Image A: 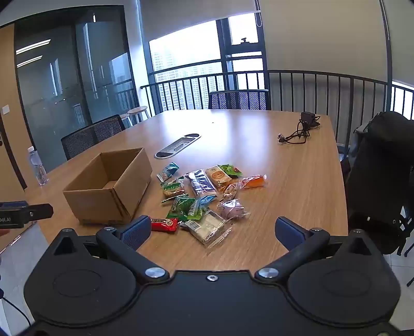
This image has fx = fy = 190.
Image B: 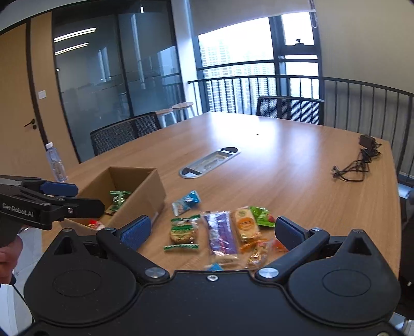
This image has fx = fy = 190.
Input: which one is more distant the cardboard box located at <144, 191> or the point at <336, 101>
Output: The point at <336, 101>
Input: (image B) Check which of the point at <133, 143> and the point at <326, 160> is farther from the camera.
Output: The point at <133, 143>
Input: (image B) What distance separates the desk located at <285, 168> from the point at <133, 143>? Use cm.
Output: 77.2 centimeters
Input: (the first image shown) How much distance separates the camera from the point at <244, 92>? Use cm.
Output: 129.6 centimeters
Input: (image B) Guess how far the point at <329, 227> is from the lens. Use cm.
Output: 32.0 centimeters
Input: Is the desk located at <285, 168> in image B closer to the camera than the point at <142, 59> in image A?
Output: Yes
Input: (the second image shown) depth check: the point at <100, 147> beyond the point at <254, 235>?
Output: Yes
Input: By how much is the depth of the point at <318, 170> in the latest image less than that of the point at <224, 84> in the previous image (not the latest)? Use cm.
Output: 150.5 centimeters
